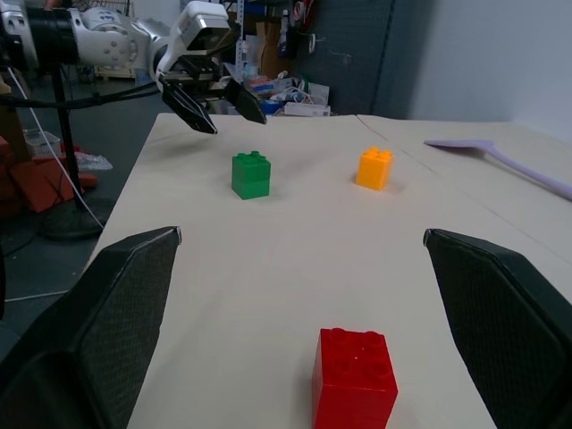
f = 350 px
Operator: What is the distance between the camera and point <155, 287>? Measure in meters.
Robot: 0.082 meters or so.
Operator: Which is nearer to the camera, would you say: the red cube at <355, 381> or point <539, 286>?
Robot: Point <539, 286> is closest.
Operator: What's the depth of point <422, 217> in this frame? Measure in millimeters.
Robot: Roughly 360 millimeters.
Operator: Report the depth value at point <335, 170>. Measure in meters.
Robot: Looks like 0.457 meters.
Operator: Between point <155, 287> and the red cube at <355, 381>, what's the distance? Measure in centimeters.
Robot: Close to 9.9 centimeters.
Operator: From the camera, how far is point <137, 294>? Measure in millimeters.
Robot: I'd estimate 71 millimeters.
